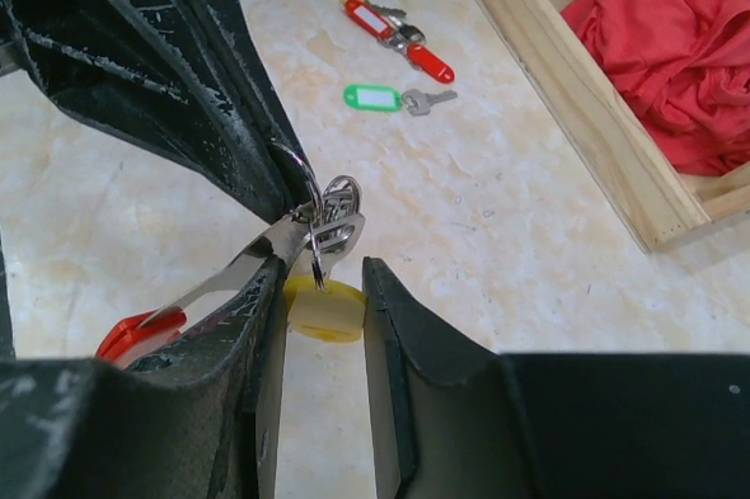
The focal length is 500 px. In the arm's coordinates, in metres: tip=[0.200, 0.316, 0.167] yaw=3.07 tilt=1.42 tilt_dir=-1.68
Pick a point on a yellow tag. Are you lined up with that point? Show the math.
Yellow tag: pixel (331, 315)
Where the gripper would land if it went straight down: (330, 267)
Gap right in the image ≈ -0.004 m
Gap up in the image ≈ -0.019 m
Image right, in the arm's axes = (cos(yaw), sin(yaw)) = (cos(3.07), sin(3.07)) = (-0.997, 0.072)
Image up, in the arm's axes = (-sin(yaw), cos(yaw)) = (-0.072, -0.997)
Move = gap right * image right + gap up * image up = -0.004 * (-0.997, 0.072) + (-0.019) * (-0.072, -0.997) = (0.005, 0.019) m
Target = tip + move = (0.200, 0.316) + (0.005, 0.019) = (0.205, 0.335) m
Length of the move = sqrt(0.005^2 + 0.019^2) = 0.01965 m
Lined up (within 0.02 m)? 0.01965 < 0.02, so yes
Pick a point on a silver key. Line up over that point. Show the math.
Silver key: pixel (417, 100)
Where the gripper would land if it went straight down: (330, 267)
Gap right in the image ≈ 0.110 m
Gap up in the image ≈ 0.220 m
Image right, in the arm's axes = (cos(yaw), sin(yaw)) = (cos(3.07), sin(3.07)) = (-0.997, 0.072)
Image up, in the arm's axes = (-sin(yaw), cos(yaw)) = (-0.072, -0.997)
Move = gap right * image right + gap up * image up = 0.110 * (-0.997, 0.072) + 0.220 * (-0.072, -0.997) = (-0.126, -0.211) m
Target = tip + move = (0.200, 0.316) + (-0.126, -0.211) = (0.074, 0.105) m
Length of the move = sqrt((-0.126)^2 + (-0.211)^2) = 0.246 m
Lined up before the move (within 0.02 m)? 0.246 >= 0.02, so no
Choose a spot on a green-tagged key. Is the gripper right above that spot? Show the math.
Green-tagged key: pixel (361, 97)
Where the gripper would land if it went straight down: (330, 267)
Gap right in the image ≈ 0.061 m
Gap up in the image ≈ 0.213 m
Image right, in the arm's axes = (cos(yaw), sin(yaw)) = (cos(3.07), sin(3.07)) = (-0.997, 0.072)
Image up, in the arm's axes = (-sin(yaw), cos(yaw)) = (-0.072, -0.997)
Move = gap right * image right + gap up * image up = 0.061 * (-0.997, 0.072) + 0.213 * (-0.072, -0.997) = (-0.076, -0.208) m
Target = tip + move = (0.200, 0.316) + (-0.076, -0.208) = (0.124, 0.108) m
Length of the move = sqrt((-0.076)^2 + (-0.208)^2) = 0.221 m
Lined up (within 0.02 m)? 0.221 >= 0.02, so no
